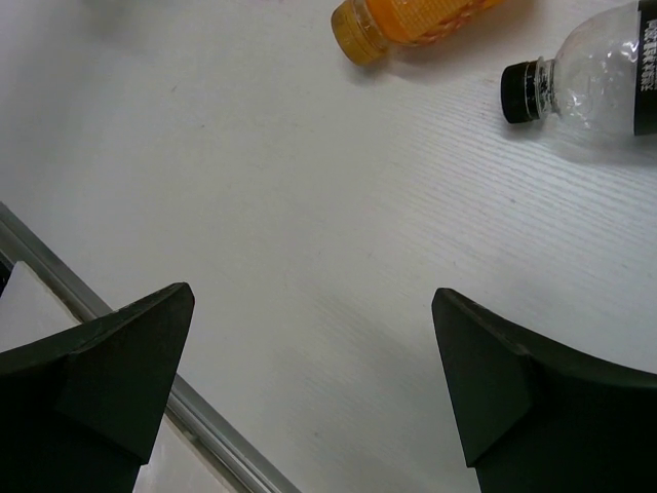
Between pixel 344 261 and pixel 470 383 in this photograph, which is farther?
pixel 344 261

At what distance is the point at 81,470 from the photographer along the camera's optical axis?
0.280 ft

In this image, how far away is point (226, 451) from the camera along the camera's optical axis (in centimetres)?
30.8

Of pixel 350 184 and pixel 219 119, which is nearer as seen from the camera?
pixel 350 184

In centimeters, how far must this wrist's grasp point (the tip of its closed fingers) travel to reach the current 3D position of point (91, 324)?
7.2

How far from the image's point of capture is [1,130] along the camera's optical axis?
0.48 m

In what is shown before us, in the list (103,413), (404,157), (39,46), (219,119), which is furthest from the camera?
(39,46)

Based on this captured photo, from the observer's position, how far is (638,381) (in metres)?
0.06

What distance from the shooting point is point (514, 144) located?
24.2cm

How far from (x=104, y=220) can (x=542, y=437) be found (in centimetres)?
41.4

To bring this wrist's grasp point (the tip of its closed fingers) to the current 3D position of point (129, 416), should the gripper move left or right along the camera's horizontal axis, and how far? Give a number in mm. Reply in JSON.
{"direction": "left", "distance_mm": 46}

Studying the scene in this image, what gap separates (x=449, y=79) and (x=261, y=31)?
0.17m

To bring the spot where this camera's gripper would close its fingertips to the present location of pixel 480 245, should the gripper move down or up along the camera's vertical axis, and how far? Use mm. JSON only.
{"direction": "up", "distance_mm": 21}

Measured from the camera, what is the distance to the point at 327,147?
0.967ft

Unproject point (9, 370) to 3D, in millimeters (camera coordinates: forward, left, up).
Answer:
(69, 55, -20)

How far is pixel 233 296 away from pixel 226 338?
34 mm

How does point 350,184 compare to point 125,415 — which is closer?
point 125,415

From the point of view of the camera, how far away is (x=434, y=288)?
25.4cm

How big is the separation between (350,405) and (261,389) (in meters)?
0.07

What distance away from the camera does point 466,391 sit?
4.48 inches

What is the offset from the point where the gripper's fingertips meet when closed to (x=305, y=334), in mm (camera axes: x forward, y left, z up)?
(140, 10, -42)

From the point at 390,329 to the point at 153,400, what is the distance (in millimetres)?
172

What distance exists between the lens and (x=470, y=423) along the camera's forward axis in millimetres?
110

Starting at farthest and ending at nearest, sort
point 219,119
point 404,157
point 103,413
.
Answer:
point 219,119
point 404,157
point 103,413

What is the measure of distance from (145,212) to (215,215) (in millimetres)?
82

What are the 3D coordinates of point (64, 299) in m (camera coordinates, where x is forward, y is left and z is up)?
(0.405, 0.269, -0.048)

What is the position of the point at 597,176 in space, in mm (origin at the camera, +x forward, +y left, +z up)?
(223, -151, 43)
